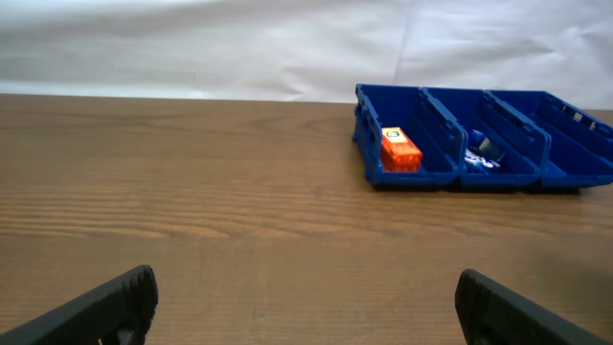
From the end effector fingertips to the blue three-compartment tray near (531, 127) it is 39.9 cm.
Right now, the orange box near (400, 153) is 30.8 cm from the gripper tips.
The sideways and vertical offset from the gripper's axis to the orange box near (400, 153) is 10.3 cm right and 7.2 cm down.
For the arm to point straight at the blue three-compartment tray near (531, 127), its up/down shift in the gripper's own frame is 4.2 cm down.
